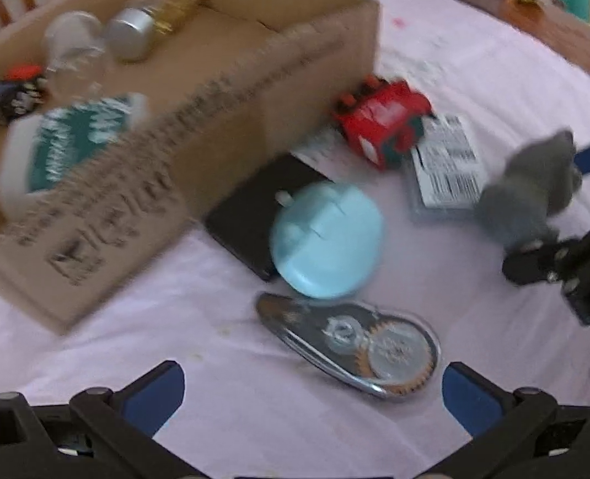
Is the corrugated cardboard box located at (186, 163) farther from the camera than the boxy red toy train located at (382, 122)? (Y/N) N
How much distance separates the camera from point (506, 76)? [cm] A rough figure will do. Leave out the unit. 30
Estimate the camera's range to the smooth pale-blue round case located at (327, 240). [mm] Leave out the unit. 183
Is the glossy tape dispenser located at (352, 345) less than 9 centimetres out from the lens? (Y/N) N
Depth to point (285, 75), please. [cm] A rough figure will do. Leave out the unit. 19
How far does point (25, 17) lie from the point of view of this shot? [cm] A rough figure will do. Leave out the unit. 45
